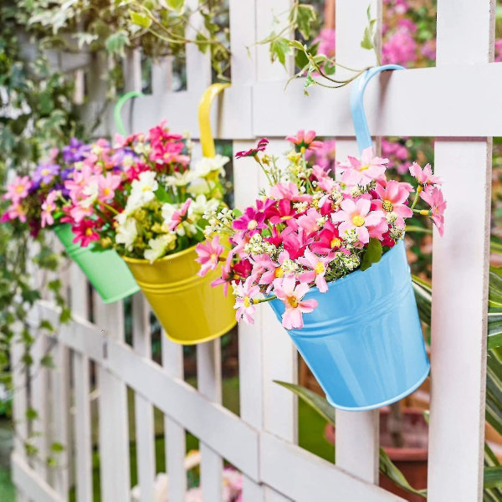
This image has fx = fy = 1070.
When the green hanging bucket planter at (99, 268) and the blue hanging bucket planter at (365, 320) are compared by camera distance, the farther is the green hanging bucket planter.
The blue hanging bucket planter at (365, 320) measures 0.094 m across.
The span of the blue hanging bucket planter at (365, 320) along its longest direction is 0.226 m.
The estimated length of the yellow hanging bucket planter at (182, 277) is 0.216 m.
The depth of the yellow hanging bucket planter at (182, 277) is 0.881 m.
